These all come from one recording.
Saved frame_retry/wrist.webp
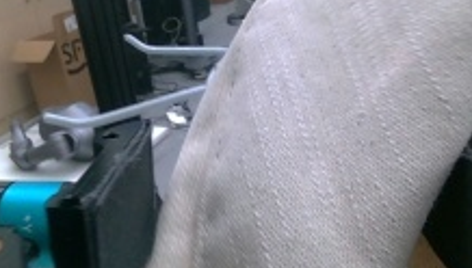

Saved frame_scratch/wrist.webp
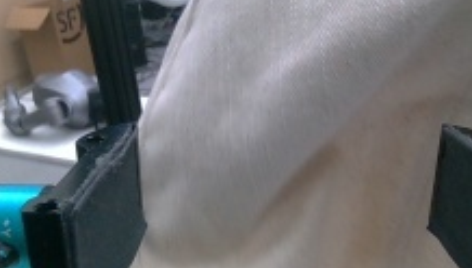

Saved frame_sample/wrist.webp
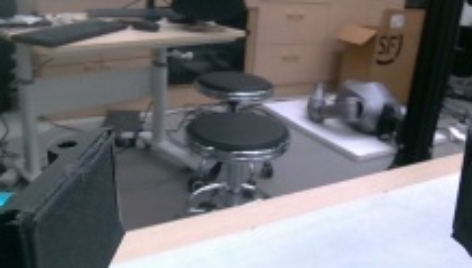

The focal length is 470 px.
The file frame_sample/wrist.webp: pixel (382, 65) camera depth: 3.04 m
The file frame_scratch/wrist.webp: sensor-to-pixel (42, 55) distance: 2.76 m
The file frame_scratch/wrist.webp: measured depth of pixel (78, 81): 2.28 m
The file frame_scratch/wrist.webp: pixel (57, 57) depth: 2.73 m
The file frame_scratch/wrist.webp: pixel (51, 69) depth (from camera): 2.78 m
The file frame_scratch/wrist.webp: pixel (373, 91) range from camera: 0.13 m
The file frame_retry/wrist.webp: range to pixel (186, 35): 3.81 m
